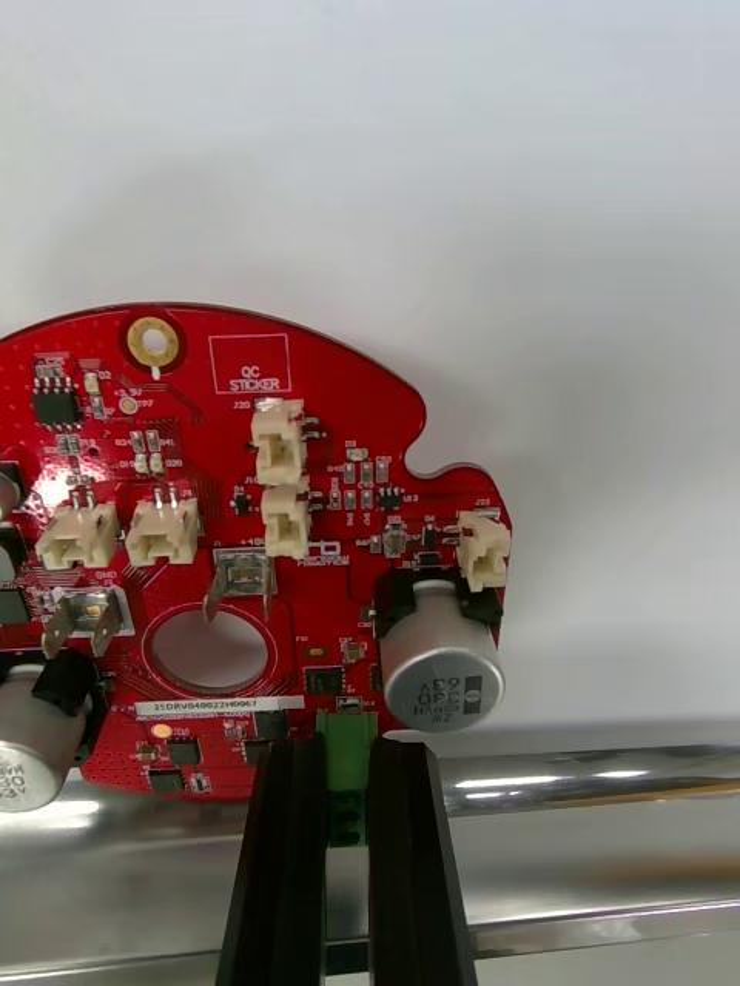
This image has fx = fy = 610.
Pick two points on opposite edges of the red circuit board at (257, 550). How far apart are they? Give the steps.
Physical size ~ 7.3 cm
Edge pixels: (26, 550), (454, 550)
Apparent size = 454 - 26 = 428 px
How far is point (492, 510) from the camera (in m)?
0.108
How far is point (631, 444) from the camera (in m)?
0.116
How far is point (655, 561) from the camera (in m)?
0.128
